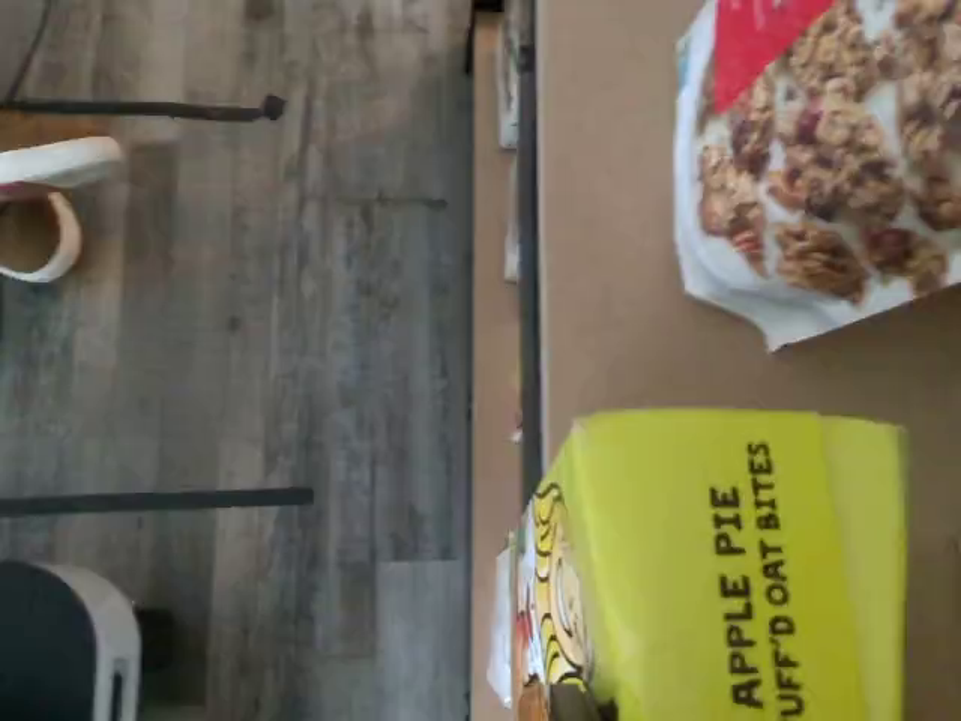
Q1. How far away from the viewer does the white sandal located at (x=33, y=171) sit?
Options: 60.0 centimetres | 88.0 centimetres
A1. 88.0 centimetres

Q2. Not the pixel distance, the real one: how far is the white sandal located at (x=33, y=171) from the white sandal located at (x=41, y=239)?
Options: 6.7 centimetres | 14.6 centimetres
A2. 14.6 centimetres

